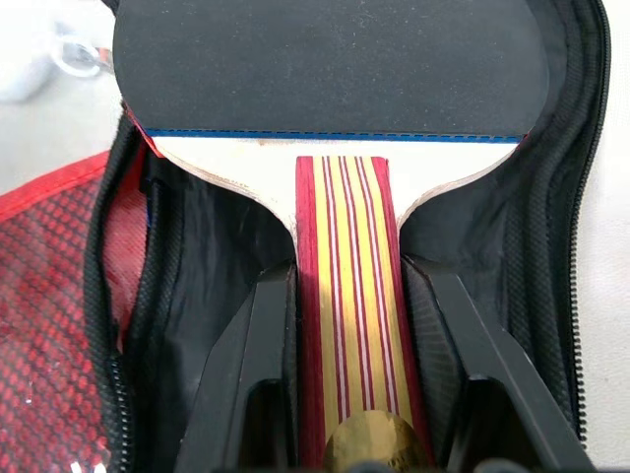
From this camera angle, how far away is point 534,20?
134mm

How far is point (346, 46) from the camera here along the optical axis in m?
0.12

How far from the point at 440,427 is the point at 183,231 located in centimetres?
9.4

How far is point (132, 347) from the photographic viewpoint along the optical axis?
0.358 ft

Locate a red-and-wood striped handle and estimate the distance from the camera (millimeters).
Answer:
(348,324), 80 millimeters

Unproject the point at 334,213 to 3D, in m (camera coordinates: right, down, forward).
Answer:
(0.006, -0.006, 0.094)

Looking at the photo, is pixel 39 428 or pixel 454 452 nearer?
pixel 454 452

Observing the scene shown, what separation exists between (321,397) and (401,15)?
12.1 cm

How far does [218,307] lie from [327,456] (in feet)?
0.20

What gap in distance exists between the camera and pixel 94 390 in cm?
10.5

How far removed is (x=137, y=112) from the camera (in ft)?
0.36

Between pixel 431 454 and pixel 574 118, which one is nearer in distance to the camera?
pixel 431 454

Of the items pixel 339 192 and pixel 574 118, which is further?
pixel 574 118

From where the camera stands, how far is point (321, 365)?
76 mm

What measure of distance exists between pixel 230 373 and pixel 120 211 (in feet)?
0.29

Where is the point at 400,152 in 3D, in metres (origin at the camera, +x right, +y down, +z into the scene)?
(0.025, -0.024, 0.109)

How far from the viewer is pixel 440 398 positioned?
0.217 ft

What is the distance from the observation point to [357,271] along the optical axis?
0.280 ft
